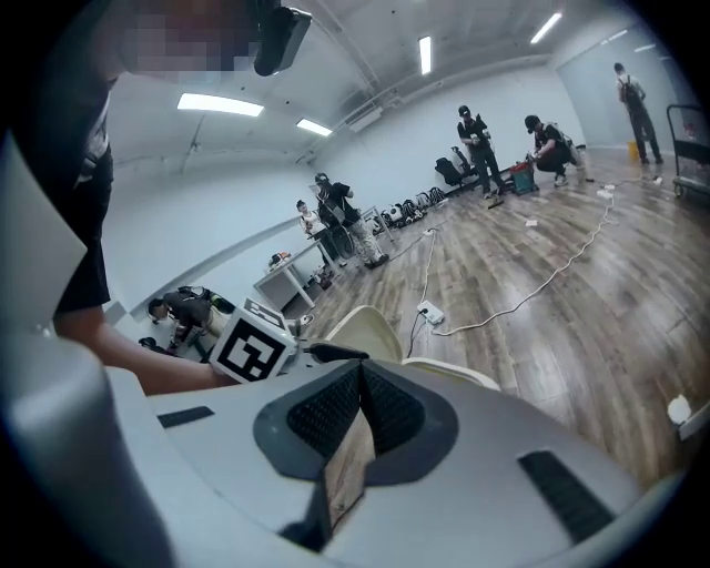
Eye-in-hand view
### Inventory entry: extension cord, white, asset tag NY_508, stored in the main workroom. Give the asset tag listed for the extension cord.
NY_508

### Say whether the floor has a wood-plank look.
Yes, it does.

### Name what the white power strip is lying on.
The white power strip is lying on the floor.

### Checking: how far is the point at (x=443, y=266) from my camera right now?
about 147 cm

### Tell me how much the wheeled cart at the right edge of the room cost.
Can't tell from the photo.

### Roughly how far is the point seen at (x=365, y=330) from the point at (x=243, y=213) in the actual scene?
about 343 cm

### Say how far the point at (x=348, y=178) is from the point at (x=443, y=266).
about 430 cm

